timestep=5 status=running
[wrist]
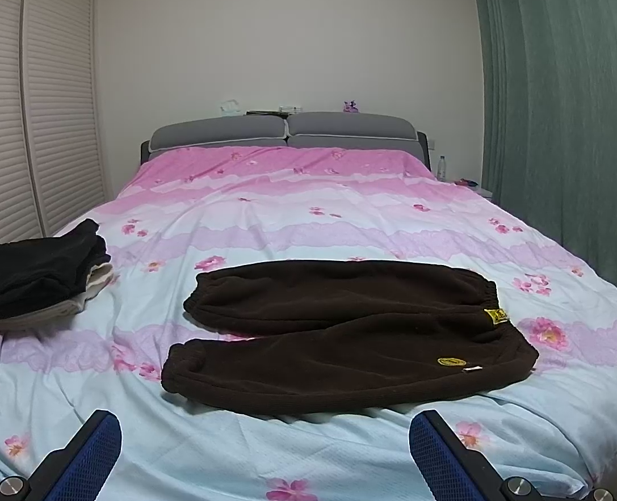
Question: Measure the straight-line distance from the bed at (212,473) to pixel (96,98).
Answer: 2.736 metres

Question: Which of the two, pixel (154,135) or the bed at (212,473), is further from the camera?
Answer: pixel (154,135)

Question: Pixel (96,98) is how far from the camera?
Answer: 2.103 metres

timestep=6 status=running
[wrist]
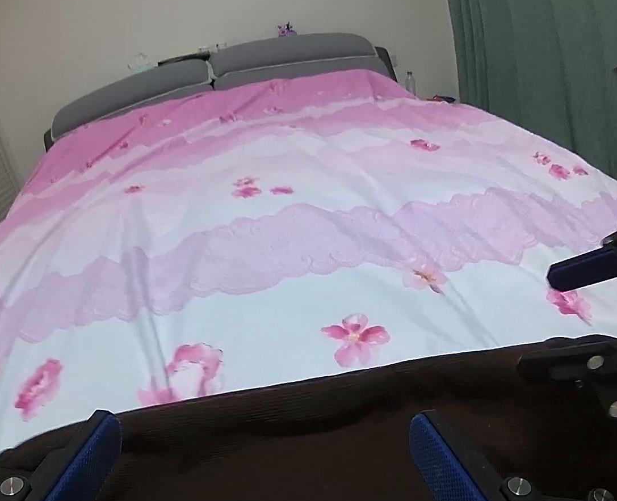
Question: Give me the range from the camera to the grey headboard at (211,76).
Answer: 1.580 metres

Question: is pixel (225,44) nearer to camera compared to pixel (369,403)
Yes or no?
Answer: no

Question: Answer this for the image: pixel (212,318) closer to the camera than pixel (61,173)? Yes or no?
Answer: yes

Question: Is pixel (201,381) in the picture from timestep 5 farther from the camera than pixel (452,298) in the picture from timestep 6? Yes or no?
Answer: yes

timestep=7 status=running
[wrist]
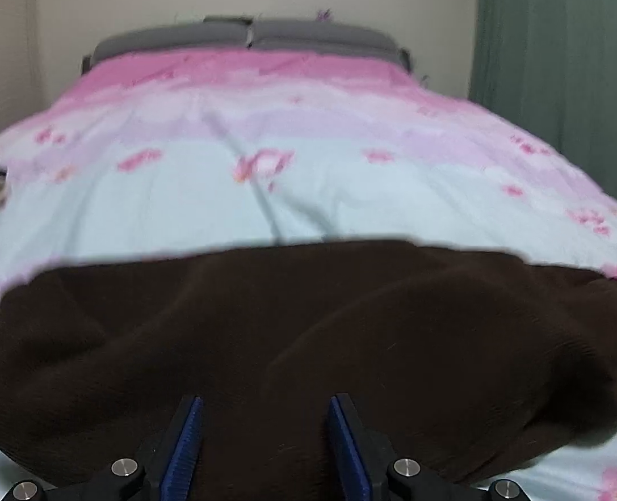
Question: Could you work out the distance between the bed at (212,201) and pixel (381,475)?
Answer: 0.313 metres

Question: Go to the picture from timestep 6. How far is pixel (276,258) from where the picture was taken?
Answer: 0.359 metres

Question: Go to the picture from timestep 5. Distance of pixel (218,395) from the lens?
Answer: 0.350 metres

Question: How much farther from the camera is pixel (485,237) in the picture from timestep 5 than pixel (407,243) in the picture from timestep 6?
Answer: 0.518 metres

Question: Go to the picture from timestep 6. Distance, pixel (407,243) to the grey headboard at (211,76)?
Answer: 1.600 metres

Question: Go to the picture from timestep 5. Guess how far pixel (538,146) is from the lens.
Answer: 1.771 metres

